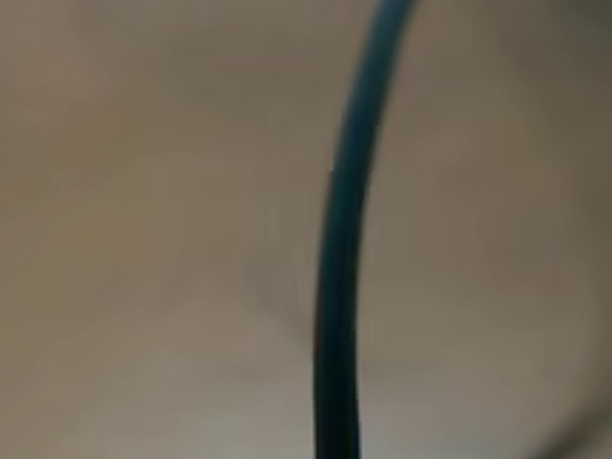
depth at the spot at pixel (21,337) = 33.9 cm
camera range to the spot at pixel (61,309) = 33.7 cm
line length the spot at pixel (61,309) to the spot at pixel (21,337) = 1.9 cm
